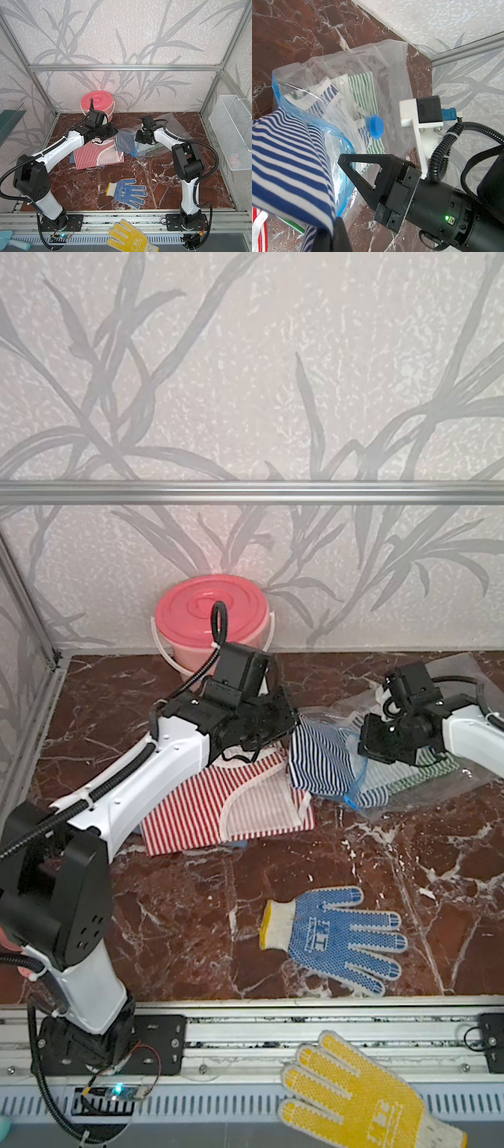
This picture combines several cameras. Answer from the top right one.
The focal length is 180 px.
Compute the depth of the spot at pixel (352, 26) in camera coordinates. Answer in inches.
15.3 in.
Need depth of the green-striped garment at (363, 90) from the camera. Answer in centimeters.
39.8 cm.
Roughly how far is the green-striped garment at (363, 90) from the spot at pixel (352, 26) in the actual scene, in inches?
5.3 in.
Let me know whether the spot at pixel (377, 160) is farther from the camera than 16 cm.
Yep.
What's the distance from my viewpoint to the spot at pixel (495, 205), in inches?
7.5 in.
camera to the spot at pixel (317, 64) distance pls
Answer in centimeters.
30.3 cm.
